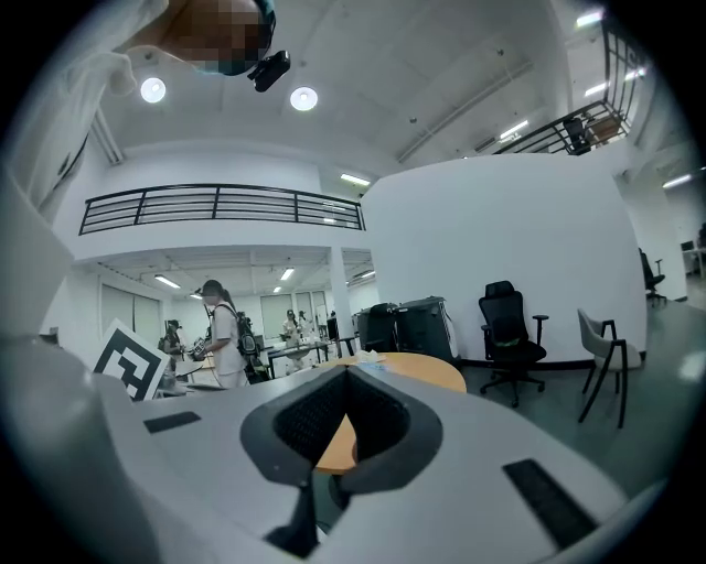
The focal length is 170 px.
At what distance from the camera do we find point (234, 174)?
259.4cm

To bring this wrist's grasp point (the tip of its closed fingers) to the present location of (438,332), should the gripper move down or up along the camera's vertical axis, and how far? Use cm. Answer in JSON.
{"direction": "down", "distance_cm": 48.2}

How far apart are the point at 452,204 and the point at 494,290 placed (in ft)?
4.20

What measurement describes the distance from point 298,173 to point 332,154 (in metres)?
1.21

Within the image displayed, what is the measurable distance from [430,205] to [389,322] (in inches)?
73.13

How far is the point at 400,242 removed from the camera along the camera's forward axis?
2822 millimetres

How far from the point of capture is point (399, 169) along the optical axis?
5.20 metres

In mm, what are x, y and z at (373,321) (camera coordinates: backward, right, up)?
(-2252, 343, -498)

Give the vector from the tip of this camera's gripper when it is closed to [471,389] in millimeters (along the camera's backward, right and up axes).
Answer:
(-1256, 1321, -1062)

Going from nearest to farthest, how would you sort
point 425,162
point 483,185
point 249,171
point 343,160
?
point 483,185, point 249,171, point 343,160, point 425,162

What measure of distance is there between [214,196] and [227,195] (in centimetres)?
24.3

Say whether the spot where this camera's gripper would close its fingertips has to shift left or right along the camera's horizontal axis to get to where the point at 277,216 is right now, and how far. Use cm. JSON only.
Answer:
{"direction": "left", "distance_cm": 133.0}

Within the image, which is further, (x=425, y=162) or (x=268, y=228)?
(x=425, y=162)

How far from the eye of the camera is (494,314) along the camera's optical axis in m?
1.47

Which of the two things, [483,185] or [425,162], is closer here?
[483,185]

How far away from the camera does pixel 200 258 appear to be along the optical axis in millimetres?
2670

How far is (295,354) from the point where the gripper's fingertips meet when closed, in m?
2.79

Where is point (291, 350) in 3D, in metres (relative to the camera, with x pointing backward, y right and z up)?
(-2.550, -0.929, -1.079)

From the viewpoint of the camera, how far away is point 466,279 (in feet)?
6.28

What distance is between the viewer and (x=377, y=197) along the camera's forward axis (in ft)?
10.60

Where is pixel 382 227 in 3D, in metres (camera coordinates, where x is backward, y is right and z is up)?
(-3.199, 0.676, 1.161)

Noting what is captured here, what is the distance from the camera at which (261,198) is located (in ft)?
8.99

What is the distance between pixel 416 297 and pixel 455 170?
2.03m

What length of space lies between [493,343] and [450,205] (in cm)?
184.2

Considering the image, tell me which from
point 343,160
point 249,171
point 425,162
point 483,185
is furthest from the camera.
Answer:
point 425,162

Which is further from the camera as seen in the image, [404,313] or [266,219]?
[266,219]

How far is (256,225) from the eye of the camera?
2448mm
